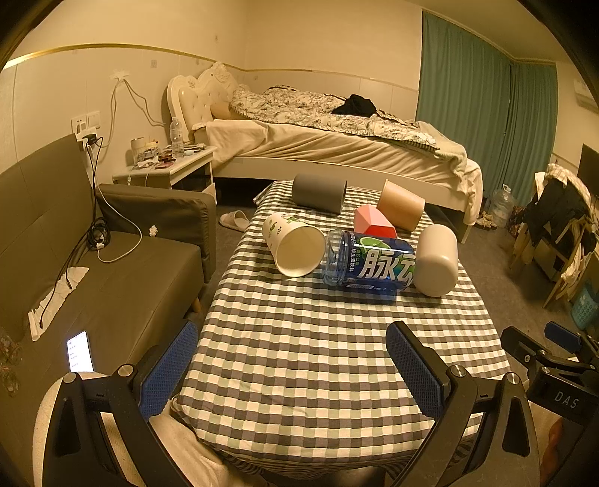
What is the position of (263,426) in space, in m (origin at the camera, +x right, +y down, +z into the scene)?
(-0.023, 0.141, 0.153)

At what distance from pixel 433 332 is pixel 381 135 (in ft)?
4.055

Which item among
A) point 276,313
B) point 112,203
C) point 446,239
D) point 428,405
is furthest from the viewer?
point 112,203

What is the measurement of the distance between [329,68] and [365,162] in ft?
5.755

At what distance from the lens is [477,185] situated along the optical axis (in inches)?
43.70

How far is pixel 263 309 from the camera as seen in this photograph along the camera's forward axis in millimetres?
256

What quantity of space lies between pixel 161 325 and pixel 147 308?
0.193 feet

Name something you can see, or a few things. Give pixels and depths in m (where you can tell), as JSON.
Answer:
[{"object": "grey cup", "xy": [318, 193], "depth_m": 0.422}, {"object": "brown paper cup", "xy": [401, 204], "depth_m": 0.381}, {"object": "checkered table", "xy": [311, 360], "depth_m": 0.208}, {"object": "beige cup", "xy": [436, 260], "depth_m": 0.252}, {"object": "bed", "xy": [337, 142], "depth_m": 1.175}, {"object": "lit phone", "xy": [79, 352]}]

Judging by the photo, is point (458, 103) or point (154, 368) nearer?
point (154, 368)

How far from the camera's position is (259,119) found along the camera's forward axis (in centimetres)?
128.1

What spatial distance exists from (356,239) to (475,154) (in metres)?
3.421

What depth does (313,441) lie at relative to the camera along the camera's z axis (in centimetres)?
14.4

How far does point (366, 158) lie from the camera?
1.197 meters

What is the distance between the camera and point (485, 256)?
4.224 ft

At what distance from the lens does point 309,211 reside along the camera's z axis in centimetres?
44.2

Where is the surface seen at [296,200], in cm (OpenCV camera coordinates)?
(1.1, -11.1, 44.8)

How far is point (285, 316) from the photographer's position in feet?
0.816

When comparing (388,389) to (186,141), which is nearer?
(388,389)
